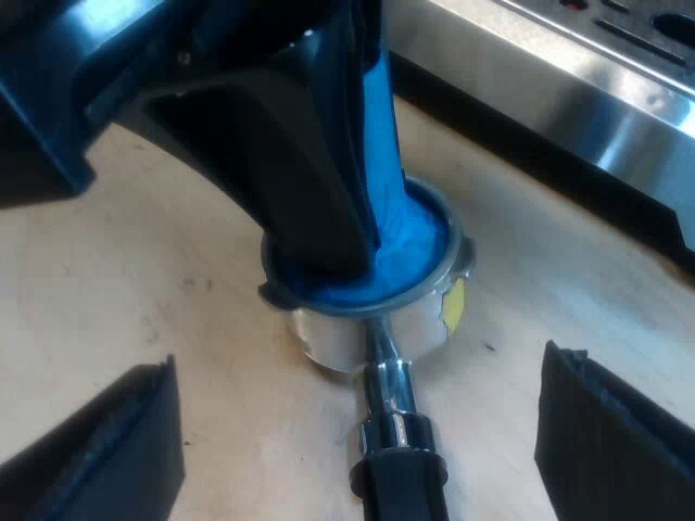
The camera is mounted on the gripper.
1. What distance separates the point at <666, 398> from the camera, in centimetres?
~21.8 cm.
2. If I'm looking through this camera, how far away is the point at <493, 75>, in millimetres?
~256 mm.
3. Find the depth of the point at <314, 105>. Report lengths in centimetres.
~12.9 cm.
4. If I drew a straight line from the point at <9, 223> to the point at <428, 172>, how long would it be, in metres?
~0.161 m.
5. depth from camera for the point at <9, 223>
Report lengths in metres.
~0.242 m.
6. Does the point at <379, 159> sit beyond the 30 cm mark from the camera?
Nope.
